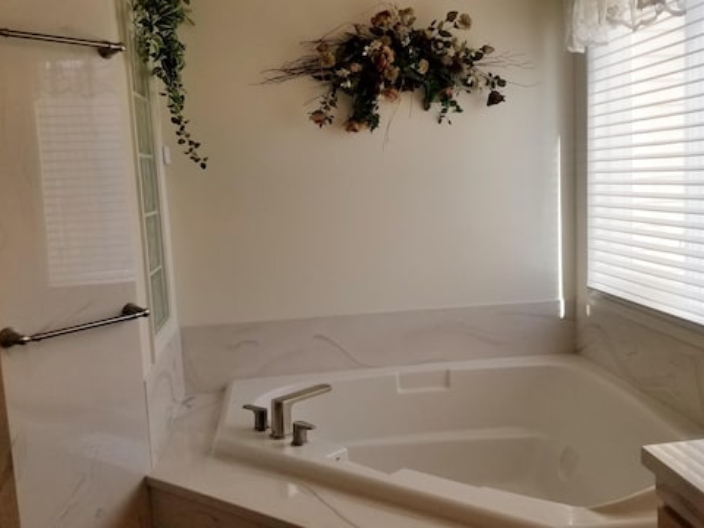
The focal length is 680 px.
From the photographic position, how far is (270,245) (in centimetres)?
260

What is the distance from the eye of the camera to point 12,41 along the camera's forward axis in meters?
1.47

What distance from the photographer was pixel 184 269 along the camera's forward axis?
101 inches

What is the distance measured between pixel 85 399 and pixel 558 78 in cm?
204

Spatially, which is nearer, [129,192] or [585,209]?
[129,192]

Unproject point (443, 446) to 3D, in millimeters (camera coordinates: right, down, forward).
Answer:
(347, 690, 2539)

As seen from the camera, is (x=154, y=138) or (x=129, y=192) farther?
(x=154, y=138)

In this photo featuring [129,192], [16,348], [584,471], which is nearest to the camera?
[16,348]

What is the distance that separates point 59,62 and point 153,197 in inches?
30.7

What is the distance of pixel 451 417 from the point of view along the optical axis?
2594 mm

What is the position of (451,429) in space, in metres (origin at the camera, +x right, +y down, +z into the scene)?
(0.38, 0.64, 2.59)

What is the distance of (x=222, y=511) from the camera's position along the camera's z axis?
172 centimetres

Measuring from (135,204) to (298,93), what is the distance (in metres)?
0.85

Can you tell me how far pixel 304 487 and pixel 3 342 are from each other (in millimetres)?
795

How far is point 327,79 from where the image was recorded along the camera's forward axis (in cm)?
251

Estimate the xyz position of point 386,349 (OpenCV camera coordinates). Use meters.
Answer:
(0.14, 0.34, 2.68)

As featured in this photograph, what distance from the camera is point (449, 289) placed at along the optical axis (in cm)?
269

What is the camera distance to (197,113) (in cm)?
250

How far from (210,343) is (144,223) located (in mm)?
675

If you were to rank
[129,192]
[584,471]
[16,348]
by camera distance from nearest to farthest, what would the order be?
[16,348] < [129,192] < [584,471]

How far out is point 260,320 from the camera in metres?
2.63

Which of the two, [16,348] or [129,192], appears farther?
[129,192]

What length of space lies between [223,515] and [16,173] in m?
0.94
